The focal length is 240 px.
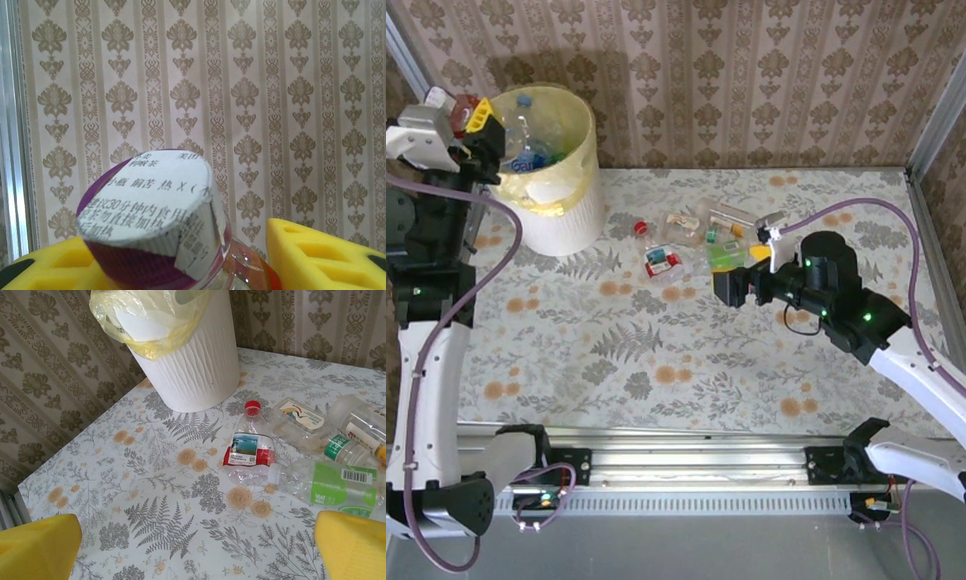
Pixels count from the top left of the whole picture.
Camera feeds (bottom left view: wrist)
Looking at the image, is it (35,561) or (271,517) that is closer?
(35,561)

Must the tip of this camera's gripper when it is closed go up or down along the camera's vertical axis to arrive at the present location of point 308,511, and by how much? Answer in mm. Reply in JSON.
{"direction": "down", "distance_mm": 79}

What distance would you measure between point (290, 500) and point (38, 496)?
0.57 m

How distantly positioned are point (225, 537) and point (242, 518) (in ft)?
0.13

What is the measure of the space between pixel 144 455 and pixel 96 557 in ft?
0.72

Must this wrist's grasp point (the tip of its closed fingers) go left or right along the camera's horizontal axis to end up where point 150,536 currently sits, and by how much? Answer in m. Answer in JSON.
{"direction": "left", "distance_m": 0.077}

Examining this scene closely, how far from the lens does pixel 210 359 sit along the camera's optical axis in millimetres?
476

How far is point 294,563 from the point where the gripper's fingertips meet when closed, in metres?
0.29

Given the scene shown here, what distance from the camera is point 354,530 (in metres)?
0.07

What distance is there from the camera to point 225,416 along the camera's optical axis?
21.18 inches

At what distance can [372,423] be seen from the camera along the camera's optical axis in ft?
1.16

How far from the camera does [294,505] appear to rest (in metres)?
0.36

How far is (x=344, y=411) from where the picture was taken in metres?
0.38

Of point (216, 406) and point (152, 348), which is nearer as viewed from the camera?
point (152, 348)

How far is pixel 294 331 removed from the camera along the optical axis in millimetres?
566

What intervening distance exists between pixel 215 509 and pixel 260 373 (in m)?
0.37

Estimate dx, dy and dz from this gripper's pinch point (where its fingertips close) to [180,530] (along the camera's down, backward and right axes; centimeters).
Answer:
(12.6, -30.3, -2.5)

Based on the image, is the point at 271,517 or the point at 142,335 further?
the point at 142,335

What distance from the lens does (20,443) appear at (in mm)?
637

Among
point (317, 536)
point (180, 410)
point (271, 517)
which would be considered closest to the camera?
point (317, 536)

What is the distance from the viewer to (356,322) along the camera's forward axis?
18.41 inches

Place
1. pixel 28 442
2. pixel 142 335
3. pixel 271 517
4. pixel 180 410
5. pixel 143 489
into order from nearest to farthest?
pixel 271 517
pixel 142 335
pixel 143 489
pixel 180 410
pixel 28 442

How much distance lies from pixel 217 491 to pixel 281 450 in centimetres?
14.0

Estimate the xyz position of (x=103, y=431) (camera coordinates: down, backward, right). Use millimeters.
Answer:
(-9, -652, -253)

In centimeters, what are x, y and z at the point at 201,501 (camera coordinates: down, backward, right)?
(11.8, -41.9, 1.2)

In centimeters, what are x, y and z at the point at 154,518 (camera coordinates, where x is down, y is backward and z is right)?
(15.2, -42.6, -7.4)

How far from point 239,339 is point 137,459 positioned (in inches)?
18.04
